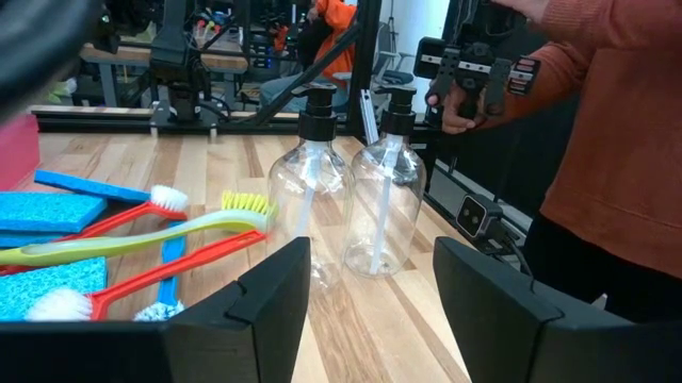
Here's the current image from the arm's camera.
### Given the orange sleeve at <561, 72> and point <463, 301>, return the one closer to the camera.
Point <463, 301>.

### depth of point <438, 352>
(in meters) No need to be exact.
0.29m.

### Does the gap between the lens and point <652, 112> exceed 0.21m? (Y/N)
Y.

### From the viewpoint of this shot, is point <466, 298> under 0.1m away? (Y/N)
Y.

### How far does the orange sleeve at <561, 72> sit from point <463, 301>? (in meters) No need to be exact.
0.64m.

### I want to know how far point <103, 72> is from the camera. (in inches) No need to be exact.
71in.

